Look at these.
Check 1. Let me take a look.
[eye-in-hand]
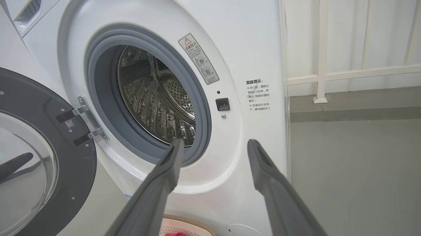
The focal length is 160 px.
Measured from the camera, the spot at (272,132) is twenty-three centimetres away.
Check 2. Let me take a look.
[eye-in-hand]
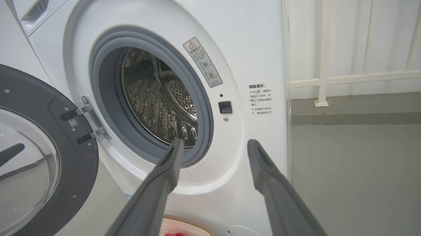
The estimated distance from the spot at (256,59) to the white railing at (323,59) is seventy-four centimetres.
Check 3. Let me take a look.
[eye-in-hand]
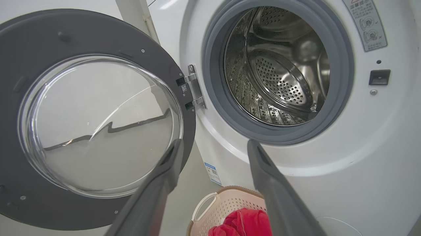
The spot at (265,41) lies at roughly fifty-seven centimetres from the camera.
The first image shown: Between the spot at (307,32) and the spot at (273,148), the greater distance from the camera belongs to the spot at (307,32).
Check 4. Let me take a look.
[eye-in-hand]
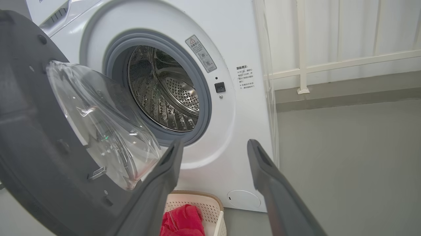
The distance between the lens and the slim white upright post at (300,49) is eighty-three centimetres.
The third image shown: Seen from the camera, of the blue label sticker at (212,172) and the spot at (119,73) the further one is the blue label sticker at (212,172).
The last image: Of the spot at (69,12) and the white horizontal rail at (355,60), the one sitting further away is the white horizontal rail at (355,60).
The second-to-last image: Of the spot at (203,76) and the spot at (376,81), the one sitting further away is the spot at (203,76).
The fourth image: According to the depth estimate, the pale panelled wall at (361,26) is seventy-six centimetres from the camera.
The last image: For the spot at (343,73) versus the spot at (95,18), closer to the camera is the spot at (95,18).
